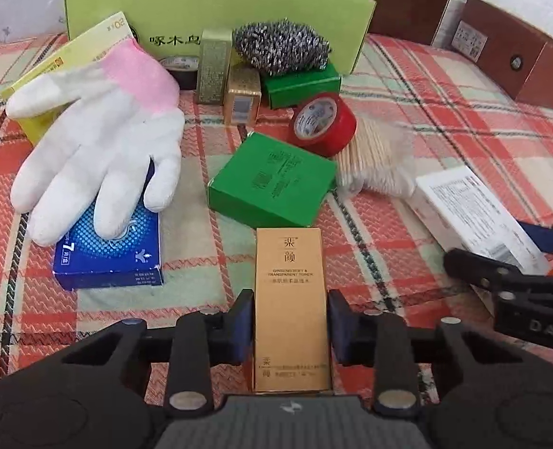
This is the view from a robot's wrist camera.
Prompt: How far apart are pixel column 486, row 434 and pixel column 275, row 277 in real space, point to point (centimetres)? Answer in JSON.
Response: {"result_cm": 11}

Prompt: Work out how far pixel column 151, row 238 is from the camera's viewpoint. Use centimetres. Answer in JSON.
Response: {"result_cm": 17}

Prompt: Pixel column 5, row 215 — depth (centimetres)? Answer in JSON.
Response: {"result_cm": 17}

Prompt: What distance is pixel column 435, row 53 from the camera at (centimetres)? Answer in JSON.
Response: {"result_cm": 45}

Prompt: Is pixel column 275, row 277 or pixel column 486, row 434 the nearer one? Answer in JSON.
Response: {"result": "pixel column 486, row 434"}

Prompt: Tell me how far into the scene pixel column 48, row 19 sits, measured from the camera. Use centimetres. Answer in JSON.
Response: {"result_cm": 32}

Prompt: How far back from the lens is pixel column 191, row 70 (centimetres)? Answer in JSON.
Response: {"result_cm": 26}

